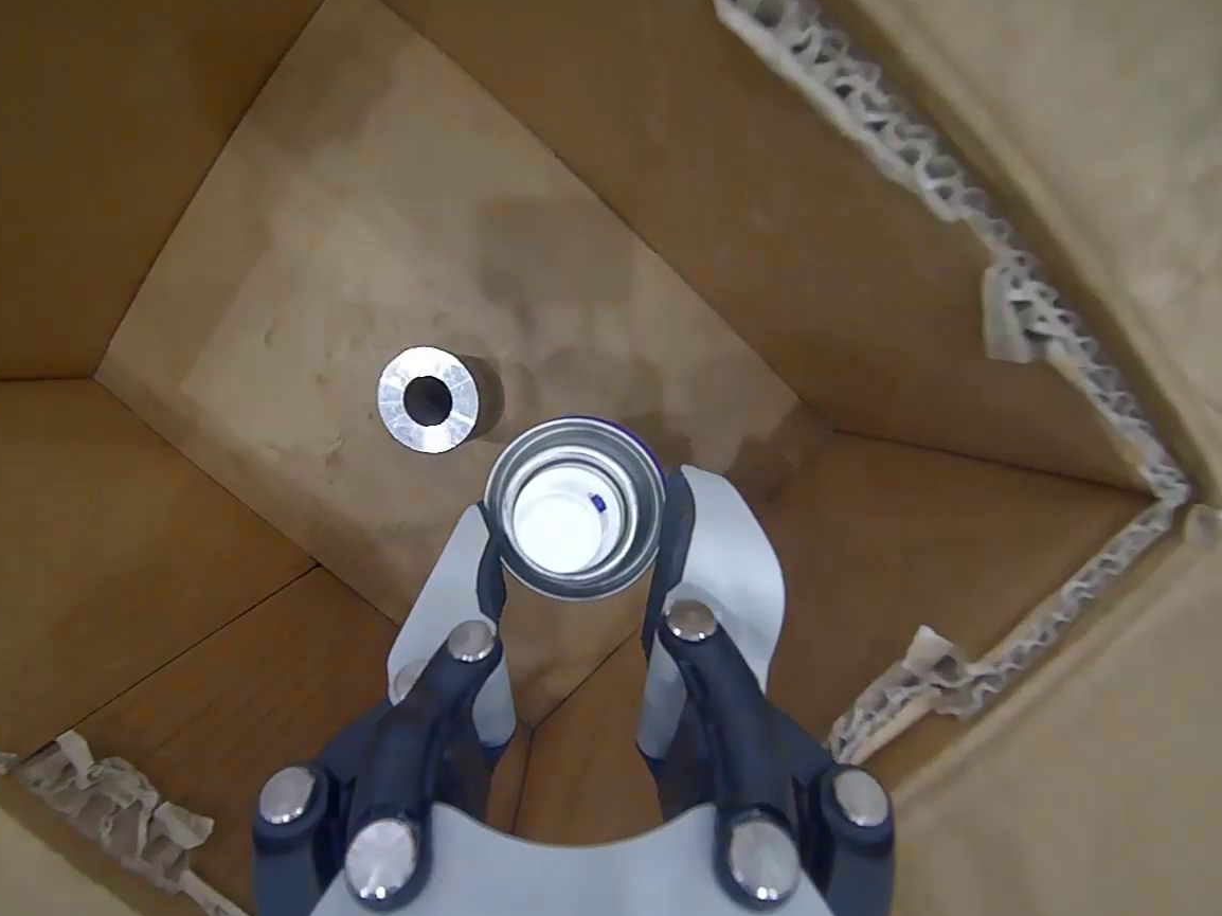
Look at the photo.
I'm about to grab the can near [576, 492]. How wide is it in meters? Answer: 0.039
